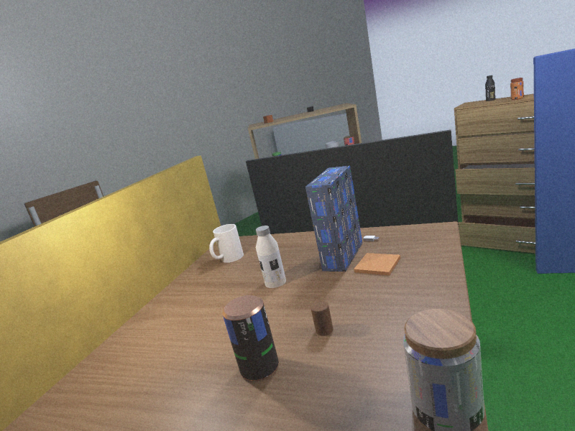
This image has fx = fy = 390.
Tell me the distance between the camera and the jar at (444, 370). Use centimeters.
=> 43.0 cm
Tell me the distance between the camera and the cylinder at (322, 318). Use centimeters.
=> 68.2 cm
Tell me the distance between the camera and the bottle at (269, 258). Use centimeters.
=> 87.6 cm
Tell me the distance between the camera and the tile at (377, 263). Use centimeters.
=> 88.6 cm
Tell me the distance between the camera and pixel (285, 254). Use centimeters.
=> 106.3 cm
